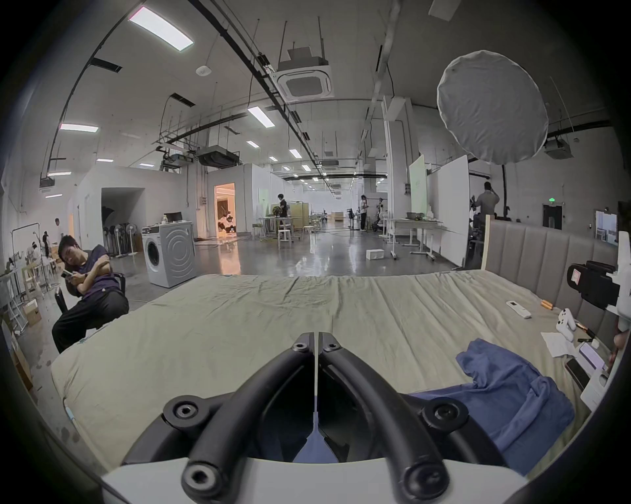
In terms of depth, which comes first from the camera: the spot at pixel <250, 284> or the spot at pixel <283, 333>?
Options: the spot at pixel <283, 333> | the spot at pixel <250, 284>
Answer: the spot at pixel <283, 333>
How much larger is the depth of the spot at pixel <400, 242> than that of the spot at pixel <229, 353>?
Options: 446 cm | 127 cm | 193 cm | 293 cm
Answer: 446 cm
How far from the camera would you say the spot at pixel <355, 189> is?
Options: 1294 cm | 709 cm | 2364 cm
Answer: 709 cm
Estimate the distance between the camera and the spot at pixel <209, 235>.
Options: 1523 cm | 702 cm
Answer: 702 cm
